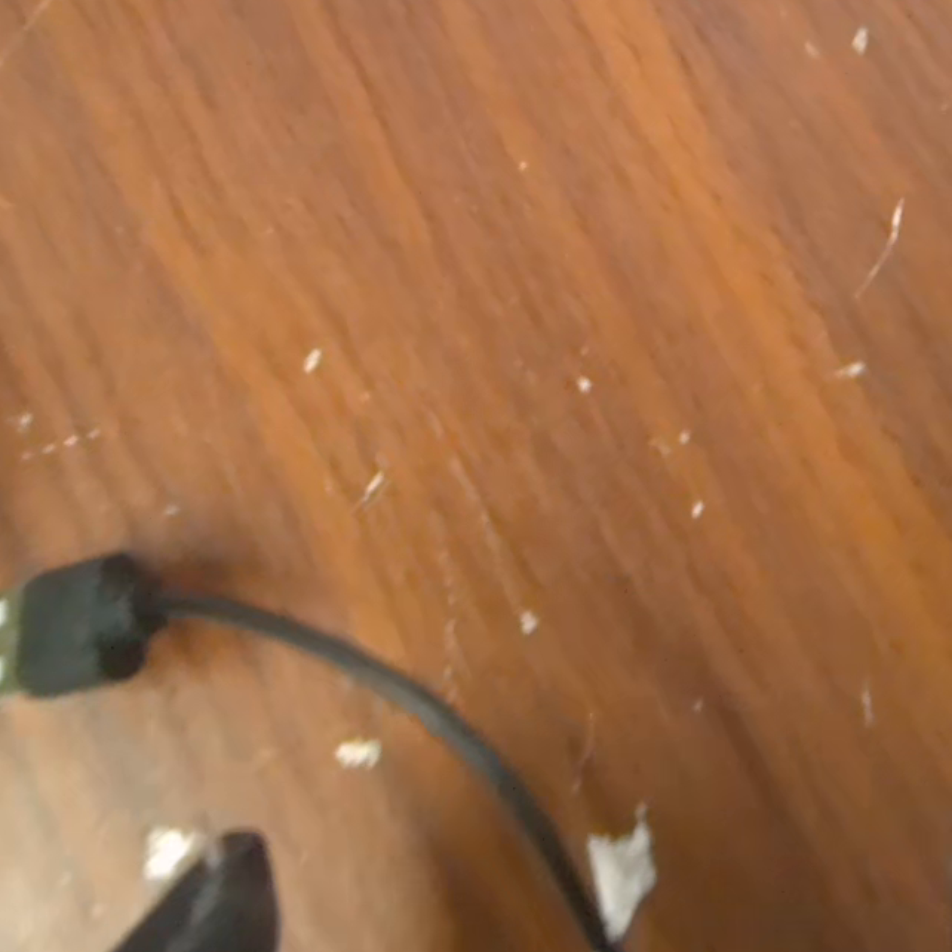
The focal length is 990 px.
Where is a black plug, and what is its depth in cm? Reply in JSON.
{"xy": [67, 633], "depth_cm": 11.6}
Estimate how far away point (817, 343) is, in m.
0.138
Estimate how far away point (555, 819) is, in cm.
11.9
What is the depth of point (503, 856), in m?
0.118
